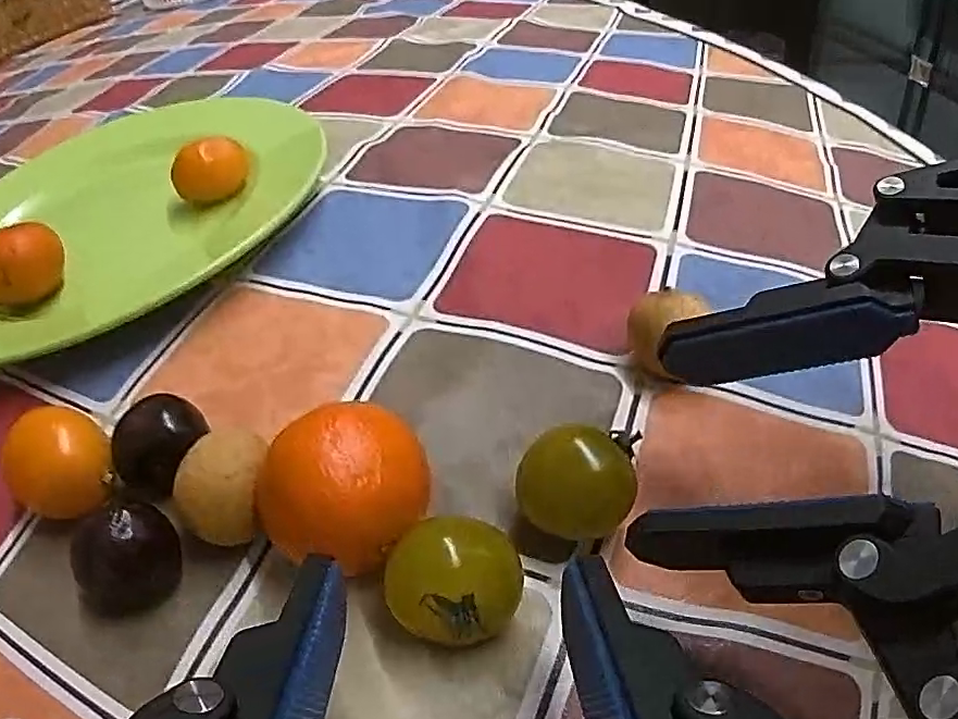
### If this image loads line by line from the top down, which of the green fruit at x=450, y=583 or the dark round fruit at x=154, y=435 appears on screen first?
the dark round fruit

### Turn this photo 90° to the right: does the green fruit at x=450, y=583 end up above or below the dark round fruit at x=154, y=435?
below

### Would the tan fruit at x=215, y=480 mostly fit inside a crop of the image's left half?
yes

